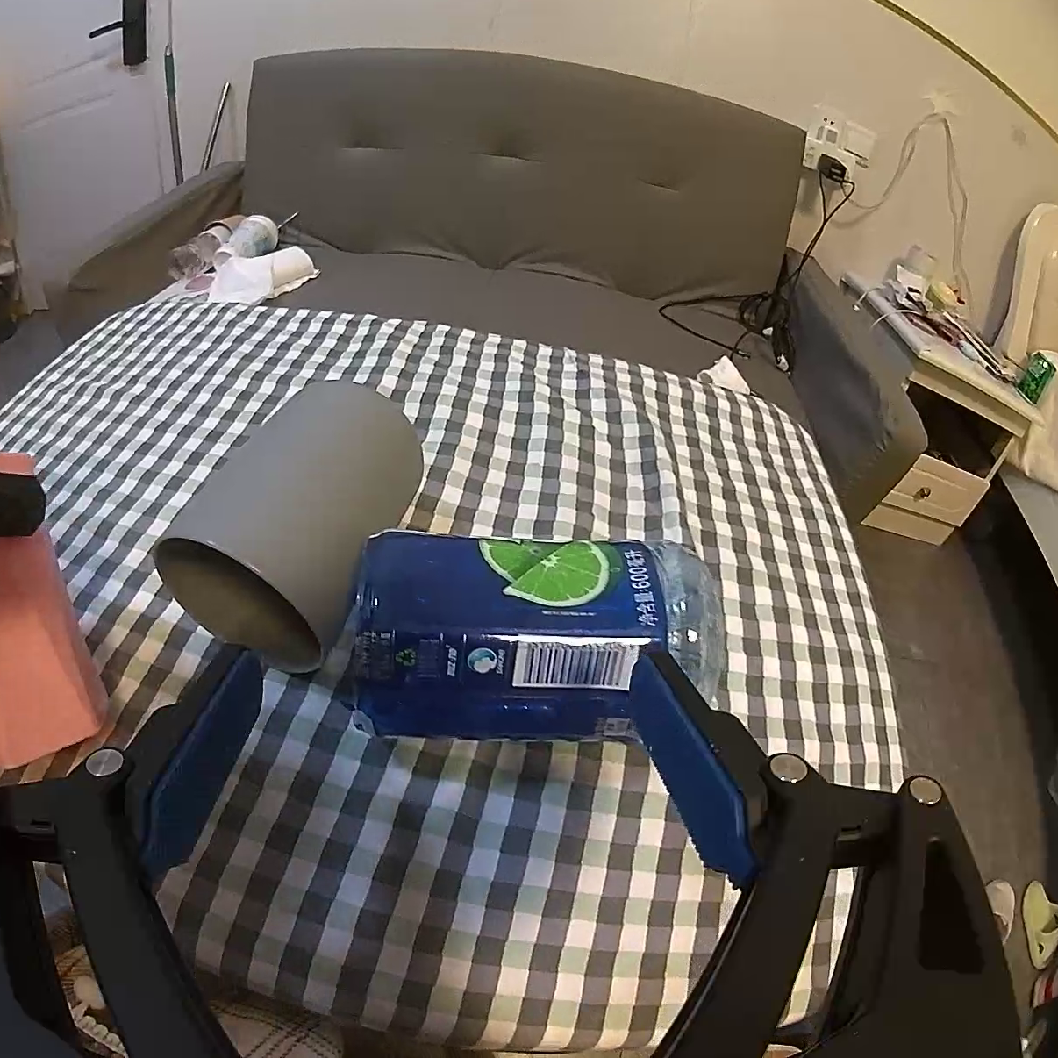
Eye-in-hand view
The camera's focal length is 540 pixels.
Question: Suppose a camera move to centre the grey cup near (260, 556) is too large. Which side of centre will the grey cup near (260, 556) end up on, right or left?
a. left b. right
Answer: b. right

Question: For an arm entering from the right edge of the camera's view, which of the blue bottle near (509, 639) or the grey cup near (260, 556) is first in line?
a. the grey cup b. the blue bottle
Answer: b. the blue bottle

